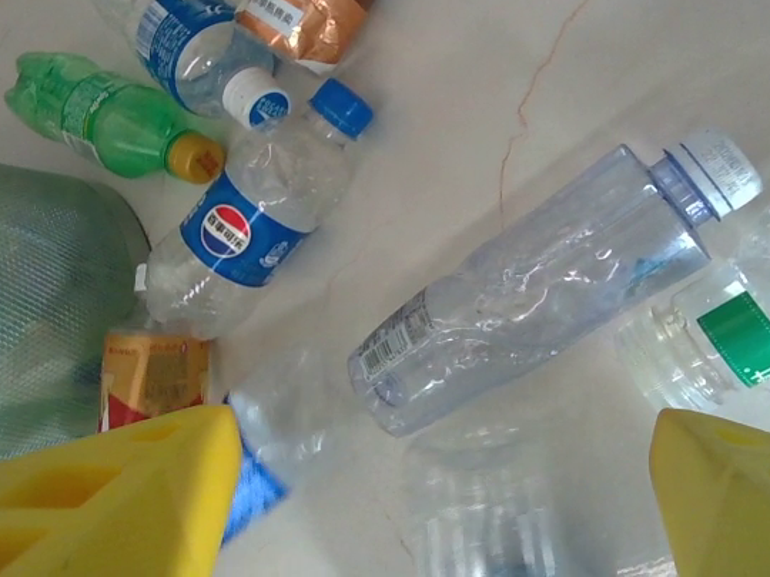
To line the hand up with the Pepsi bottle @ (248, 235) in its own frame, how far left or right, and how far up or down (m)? Left 0.098 metres and down 0.054 metres
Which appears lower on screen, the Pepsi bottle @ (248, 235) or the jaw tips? The jaw tips
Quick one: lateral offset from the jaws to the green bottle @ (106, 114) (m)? Left 0.206 metres
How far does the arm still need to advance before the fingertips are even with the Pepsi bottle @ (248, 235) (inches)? 7.1 inches
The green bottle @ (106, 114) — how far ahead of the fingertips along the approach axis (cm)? 26.5 centimetres
